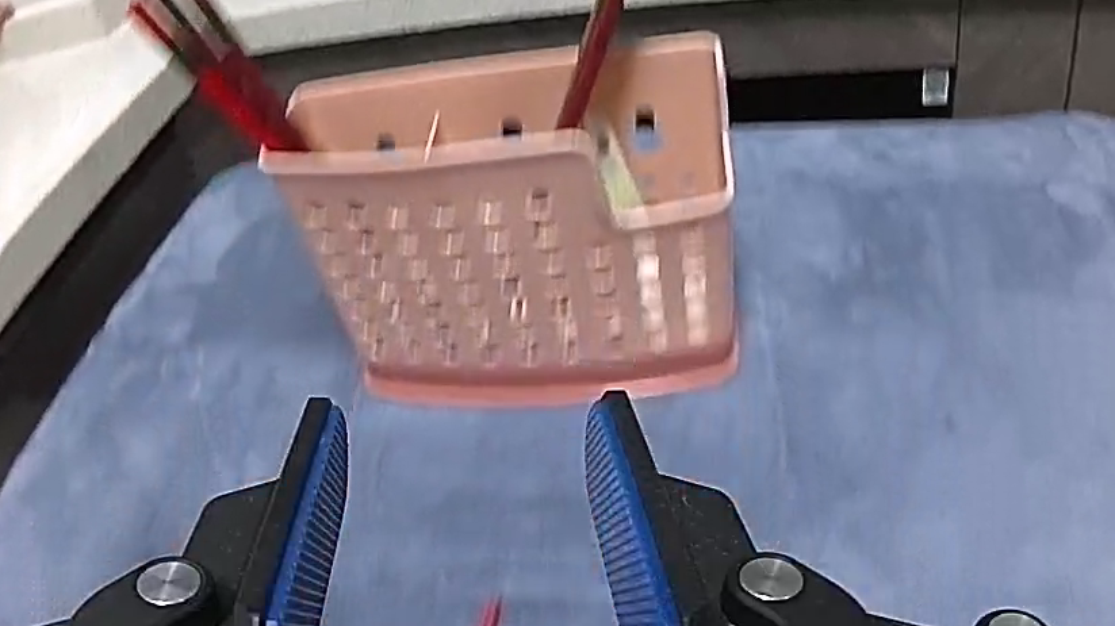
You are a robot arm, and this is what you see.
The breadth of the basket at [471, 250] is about 18 centimetres.
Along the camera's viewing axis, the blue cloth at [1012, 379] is 32 centimetres out.
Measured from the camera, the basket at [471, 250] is 34 centimetres away.
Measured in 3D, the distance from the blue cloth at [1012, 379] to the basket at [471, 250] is 26 centimetres.
